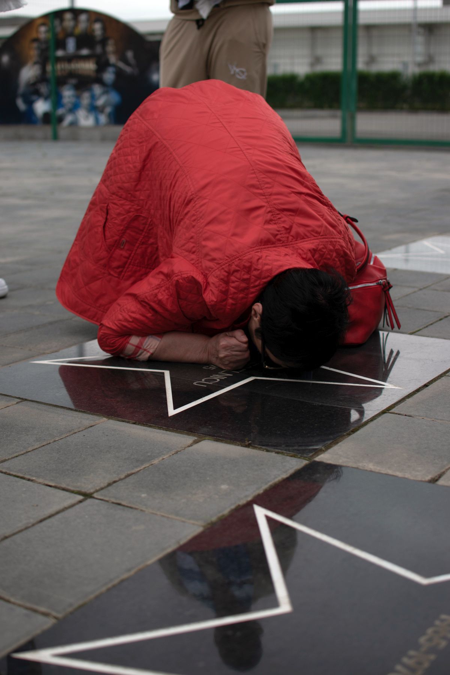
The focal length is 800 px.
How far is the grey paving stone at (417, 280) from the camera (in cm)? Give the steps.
Edges: (387, 271), (448, 278)
Actual size ≈ 40.4 cm
Size in the image = √((448 − 387)² + (278 − 271)²) = 61 px
Depth = focal length × actual size ÷ size in the image = 800 × 40.4 ÷ 61 = 529.8 cm
